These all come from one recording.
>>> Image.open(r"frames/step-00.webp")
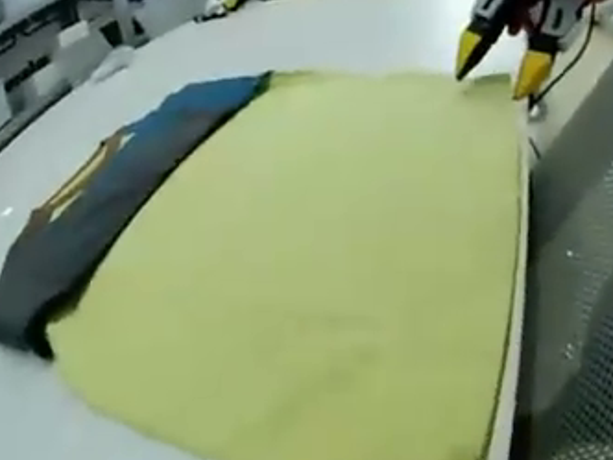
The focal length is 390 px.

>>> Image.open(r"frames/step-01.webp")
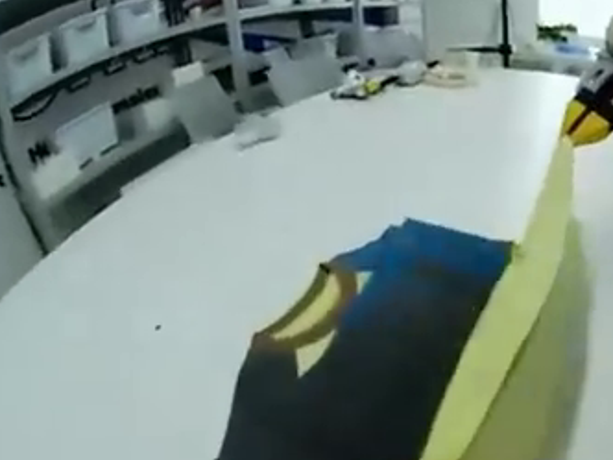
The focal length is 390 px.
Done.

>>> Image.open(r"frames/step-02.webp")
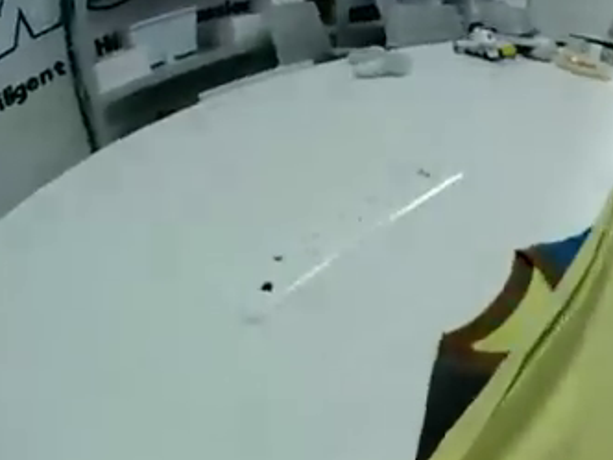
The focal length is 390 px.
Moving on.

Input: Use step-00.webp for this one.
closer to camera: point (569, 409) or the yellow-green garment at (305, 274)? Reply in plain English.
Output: Comparing point (569, 409) and the yellow-green garment at (305, 274), the smaller distance from the camera belongs to point (569, 409).
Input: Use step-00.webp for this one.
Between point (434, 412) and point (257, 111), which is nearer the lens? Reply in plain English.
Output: Between point (434, 412) and point (257, 111), the nearer to the camera turns out to be point (434, 412).
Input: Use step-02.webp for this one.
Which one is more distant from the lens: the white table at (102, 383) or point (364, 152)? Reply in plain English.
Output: In terms of distance to the camera, between the white table at (102, 383) and point (364, 152) the larger belongs to point (364, 152).
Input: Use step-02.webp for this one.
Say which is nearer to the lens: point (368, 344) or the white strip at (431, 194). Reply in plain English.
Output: Comparing how far point (368, 344) and the white strip at (431, 194) are from the camera, the nearer is point (368, 344).
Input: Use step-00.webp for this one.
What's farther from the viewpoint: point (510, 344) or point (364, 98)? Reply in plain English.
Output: Ranking point (510, 344) and point (364, 98) by depth, the farther comes out as point (364, 98).
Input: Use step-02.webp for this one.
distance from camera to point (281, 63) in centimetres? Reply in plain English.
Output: The range from the camera to point (281, 63) is 188.4 centimeters.
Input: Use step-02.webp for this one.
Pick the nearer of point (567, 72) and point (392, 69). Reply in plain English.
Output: Between point (392, 69) and point (567, 72), the nearer to the camera turns out to be point (392, 69).
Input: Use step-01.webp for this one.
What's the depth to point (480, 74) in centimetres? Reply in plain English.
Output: The distance from the camera to point (480, 74) is 151.8 centimeters.
